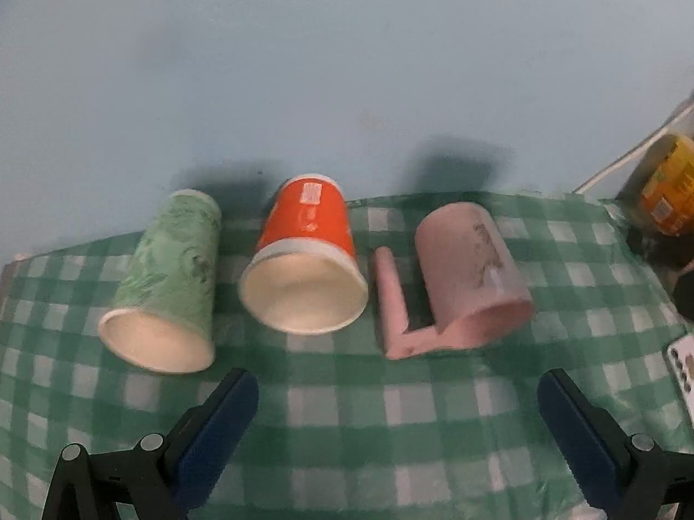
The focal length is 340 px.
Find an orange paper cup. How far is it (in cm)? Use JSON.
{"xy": [306, 256], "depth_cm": 19.1}
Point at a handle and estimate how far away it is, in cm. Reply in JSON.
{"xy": [393, 300], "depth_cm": 25.7}
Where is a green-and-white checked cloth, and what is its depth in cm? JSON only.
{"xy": [399, 451], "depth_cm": 21.0}
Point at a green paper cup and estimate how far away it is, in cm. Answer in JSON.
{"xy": [171, 281], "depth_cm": 17.7}
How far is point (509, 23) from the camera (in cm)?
19.7
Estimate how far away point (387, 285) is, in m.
0.26
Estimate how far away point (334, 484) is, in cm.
19.1
